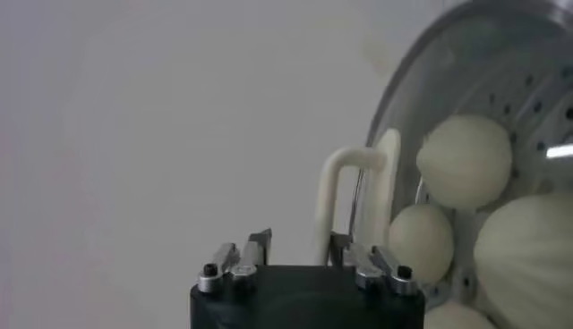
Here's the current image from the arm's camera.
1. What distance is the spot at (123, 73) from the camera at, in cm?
approx. 56.3 centimeters
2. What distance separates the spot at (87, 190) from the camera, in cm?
approx. 52.2 centimeters
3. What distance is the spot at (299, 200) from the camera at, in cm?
approx. 54.9 centimeters
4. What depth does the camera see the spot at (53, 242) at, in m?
approx. 0.505 meters
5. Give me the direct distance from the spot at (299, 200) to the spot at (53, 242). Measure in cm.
approx. 43.6 centimeters
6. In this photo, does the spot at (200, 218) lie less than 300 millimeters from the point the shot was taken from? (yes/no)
no
